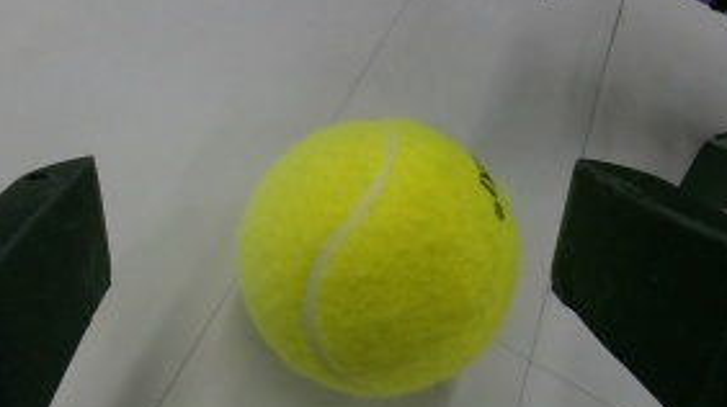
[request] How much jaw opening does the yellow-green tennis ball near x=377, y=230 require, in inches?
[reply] About 2.4 inches
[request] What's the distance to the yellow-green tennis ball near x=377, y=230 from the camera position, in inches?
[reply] About 4.3 inches
